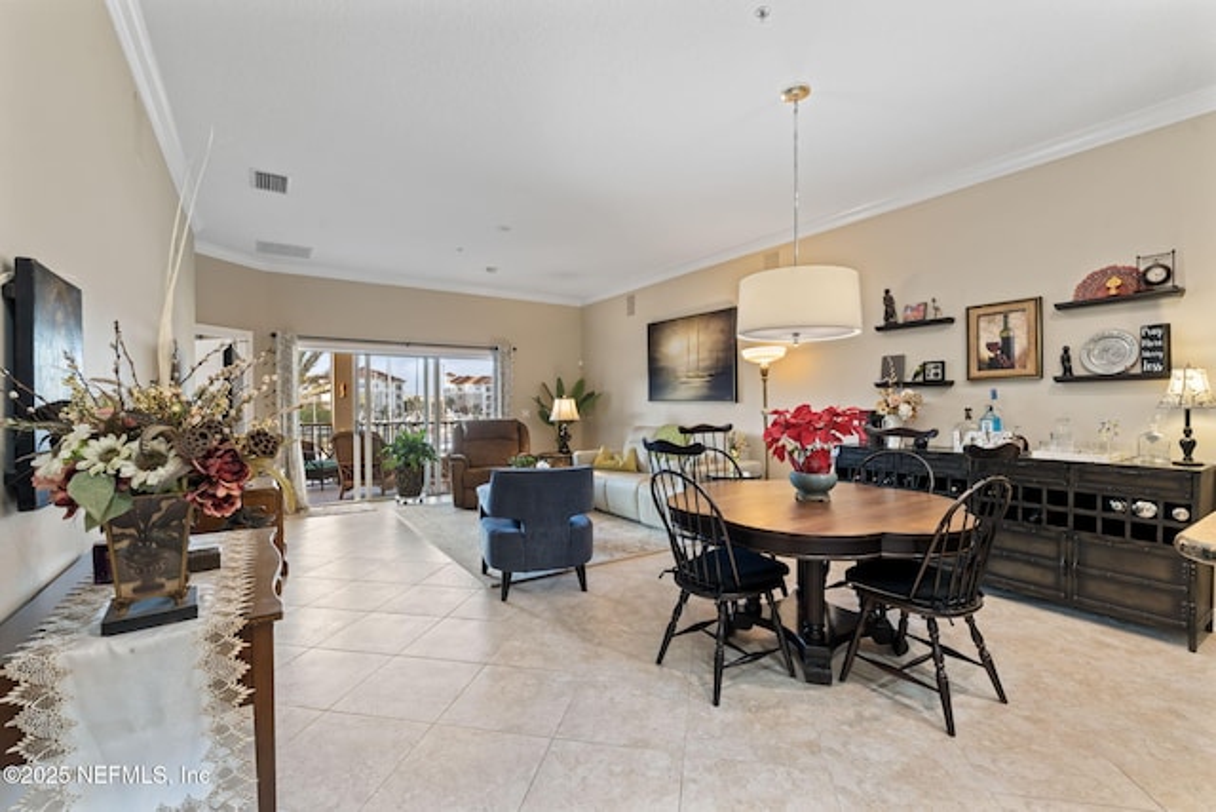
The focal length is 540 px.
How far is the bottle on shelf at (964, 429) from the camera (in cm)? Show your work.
Edges: (964, 407), (965, 446)
Actual size ≈ 28.7 cm
Apparent size = √((965 − 964)² + (446 − 407)²) = 39 px
Depth = focal length × actual size ÷ apparent size = 540 × 28.7 ÷ 39 = 397.4 cm
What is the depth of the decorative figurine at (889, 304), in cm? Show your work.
Edges: (889, 288), (890, 325)
Actual size ≈ 30.4 cm
Apparent size = √((890 − 889)² + (325 − 288)²) = 37 px
Depth = focal length × actual size ÷ apparent size = 540 × 30.4 ÷ 37 = 443.7 cm
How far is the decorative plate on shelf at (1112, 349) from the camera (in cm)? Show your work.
Edges: (1079, 353), (1138, 353)
Actual size ≈ 36.5 cm
Apparent size = 1138 − 1079 = 59 px
Depth = focal length × actual size ÷ apparent size = 540 × 36.5 ÷ 59 = 334.1 cm
